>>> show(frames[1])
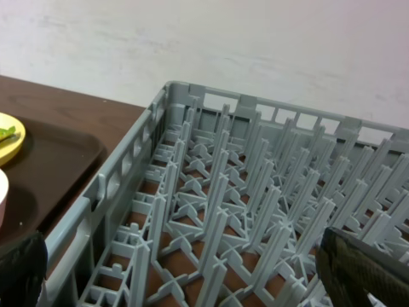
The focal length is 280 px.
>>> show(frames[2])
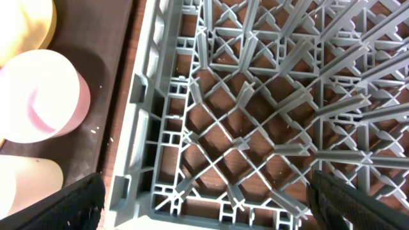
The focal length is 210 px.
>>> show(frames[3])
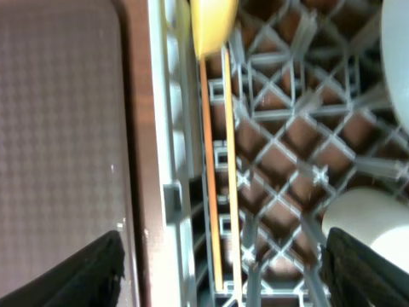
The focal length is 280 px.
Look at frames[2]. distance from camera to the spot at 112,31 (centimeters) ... 31.6
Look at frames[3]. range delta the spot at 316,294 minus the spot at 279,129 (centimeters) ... -4.1
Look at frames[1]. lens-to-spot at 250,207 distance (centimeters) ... 36.0
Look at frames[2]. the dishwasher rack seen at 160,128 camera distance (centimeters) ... 27.1
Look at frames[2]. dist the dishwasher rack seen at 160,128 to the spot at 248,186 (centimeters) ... 13.6
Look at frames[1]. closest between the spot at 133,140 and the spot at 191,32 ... spot at 133,140
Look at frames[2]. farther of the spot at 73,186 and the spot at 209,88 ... spot at 209,88
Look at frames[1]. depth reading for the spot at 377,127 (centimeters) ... 52.1
